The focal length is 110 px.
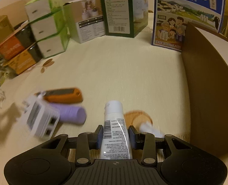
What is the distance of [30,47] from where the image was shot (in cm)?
31.5

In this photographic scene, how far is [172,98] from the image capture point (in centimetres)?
20.1

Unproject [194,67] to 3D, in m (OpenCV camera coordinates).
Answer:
(0.165, -0.056, 0.190)

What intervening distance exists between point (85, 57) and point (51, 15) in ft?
0.671

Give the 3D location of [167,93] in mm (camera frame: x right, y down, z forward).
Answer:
(107, 1, 210)

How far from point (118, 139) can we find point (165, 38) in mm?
348

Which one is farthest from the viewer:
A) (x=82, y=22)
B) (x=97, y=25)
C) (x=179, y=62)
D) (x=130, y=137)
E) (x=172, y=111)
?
(x=97, y=25)

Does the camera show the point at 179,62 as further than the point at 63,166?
Yes

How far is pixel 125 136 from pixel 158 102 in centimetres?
11.5

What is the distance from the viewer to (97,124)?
18.0 centimetres

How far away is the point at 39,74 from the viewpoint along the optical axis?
0.311 metres

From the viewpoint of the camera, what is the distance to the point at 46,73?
305mm

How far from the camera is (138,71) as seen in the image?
261mm

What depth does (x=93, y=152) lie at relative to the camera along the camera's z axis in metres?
0.133

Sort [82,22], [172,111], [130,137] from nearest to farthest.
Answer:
[130,137] → [172,111] → [82,22]

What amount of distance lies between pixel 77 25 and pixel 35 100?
334 millimetres

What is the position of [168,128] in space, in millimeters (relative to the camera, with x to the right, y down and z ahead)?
(87, 57, 161)

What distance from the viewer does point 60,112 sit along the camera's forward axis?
0.563 ft

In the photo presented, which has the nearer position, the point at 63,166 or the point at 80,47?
the point at 63,166

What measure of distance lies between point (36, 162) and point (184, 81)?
0.285 metres

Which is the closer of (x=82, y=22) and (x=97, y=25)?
(x=82, y=22)

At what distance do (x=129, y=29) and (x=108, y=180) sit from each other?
455mm

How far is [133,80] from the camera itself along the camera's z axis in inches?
9.56
